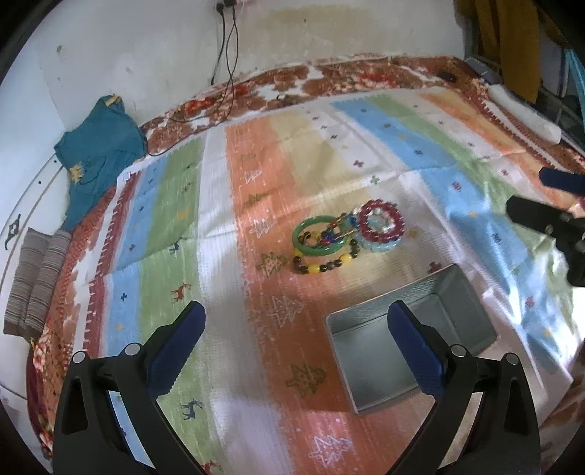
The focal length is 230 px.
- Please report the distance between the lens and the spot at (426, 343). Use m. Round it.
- around 0.07 m
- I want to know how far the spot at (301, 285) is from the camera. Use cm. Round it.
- around 26 cm
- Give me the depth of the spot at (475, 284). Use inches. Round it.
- around 8 in
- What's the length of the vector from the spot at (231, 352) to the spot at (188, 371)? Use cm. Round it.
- around 6 cm
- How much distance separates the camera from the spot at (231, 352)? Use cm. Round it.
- around 22 cm
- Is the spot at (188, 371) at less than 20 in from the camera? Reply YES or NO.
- YES
